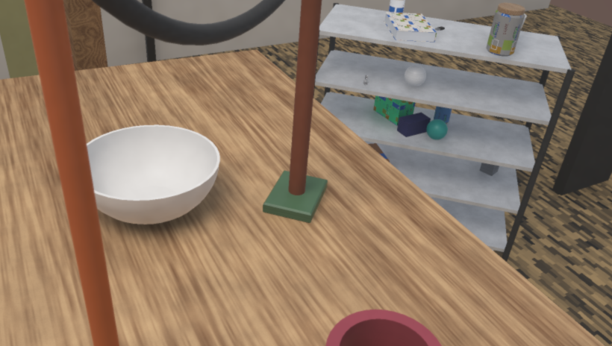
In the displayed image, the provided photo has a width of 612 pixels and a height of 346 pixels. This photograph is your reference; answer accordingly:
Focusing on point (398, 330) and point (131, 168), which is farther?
point (131, 168)

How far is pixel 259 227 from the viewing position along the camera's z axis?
0.64 m

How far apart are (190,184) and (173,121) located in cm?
19.0

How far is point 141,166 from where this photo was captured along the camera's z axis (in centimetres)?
69.7

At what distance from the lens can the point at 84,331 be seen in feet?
1.64

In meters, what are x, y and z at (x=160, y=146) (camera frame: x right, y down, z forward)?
(-0.184, -0.033, 0.703)

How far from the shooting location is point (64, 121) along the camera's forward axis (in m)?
0.21

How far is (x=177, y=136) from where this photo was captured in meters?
0.70

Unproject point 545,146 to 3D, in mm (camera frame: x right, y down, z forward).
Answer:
(707, -78, 1636)

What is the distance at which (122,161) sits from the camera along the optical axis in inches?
27.04

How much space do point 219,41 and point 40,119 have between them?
578 mm

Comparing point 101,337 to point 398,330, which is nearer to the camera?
point 101,337

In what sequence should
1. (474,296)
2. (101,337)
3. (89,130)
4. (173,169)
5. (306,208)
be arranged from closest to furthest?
1. (101,337)
2. (474,296)
3. (306,208)
4. (173,169)
5. (89,130)

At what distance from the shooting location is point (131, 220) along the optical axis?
1.940 ft

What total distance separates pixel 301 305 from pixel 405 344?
0.372 feet

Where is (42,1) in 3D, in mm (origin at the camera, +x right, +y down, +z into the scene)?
(-90, -59, 190)

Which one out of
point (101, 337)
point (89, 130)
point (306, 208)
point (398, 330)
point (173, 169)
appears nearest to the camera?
point (101, 337)

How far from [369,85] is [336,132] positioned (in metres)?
0.92

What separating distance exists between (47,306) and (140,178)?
210 millimetres

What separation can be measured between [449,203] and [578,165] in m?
0.75

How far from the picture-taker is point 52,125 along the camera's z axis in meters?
0.22

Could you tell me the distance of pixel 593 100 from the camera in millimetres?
2250
